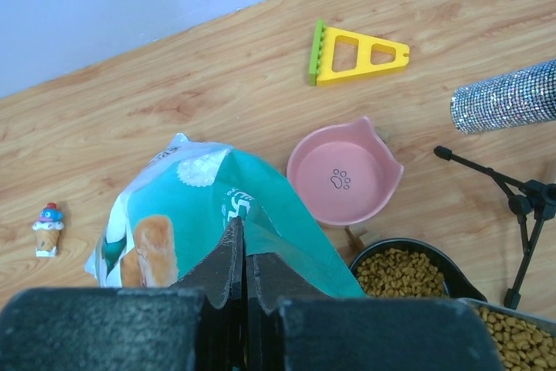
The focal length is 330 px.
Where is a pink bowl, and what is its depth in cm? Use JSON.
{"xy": [344, 171], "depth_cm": 42.5}
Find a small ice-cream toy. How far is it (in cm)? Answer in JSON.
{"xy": [47, 227], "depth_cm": 47.7}
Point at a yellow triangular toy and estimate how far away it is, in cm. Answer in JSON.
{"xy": [322, 76], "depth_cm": 48.1}
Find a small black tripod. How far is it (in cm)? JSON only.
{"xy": [543, 197], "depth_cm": 32.9}
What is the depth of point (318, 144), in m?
0.44
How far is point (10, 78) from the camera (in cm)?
58.8
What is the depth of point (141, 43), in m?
0.59
